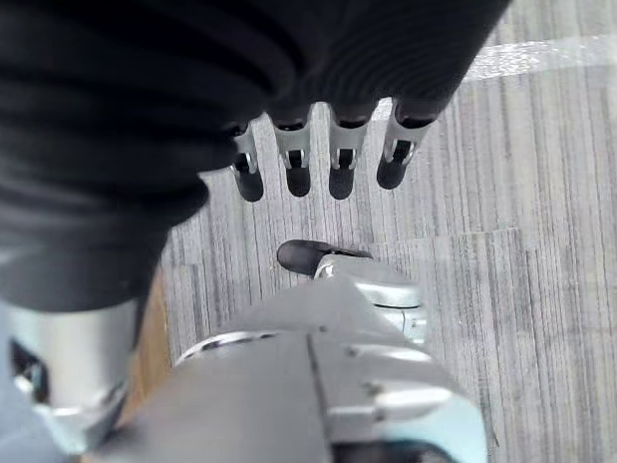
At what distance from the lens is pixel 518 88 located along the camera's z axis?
597mm

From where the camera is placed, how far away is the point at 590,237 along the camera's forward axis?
1.890 feet

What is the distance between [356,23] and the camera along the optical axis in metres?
0.065

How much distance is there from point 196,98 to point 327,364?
0.291 ft

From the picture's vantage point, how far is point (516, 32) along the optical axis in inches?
23.54

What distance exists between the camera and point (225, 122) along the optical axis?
0.201 feet

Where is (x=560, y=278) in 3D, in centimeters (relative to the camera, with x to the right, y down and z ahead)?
(44.8, 8.5, 58.0)

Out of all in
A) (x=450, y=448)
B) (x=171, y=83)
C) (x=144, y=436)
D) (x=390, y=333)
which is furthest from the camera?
(x=390, y=333)

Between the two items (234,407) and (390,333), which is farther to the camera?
(390,333)

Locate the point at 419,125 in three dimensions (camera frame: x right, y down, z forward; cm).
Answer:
(4.2, -4.0, 12.4)

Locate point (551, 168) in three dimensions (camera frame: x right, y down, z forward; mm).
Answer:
(430, -111, 587)

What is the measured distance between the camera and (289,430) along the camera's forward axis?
76 mm

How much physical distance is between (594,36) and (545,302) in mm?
478

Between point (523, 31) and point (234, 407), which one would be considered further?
point (523, 31)

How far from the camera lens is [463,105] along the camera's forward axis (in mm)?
608

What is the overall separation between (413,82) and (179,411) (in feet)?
0.356

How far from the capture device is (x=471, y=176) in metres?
0.604

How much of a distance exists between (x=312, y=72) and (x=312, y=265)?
52.9 cm

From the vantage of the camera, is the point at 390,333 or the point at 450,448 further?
the point at 390,333

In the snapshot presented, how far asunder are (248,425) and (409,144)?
0.405ft

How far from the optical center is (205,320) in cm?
65.6

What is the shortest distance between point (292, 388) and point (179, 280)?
2.091ft

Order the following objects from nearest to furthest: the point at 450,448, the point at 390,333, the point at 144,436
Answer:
the point at 144,436 → the point at 450,448 → the point at 390,333
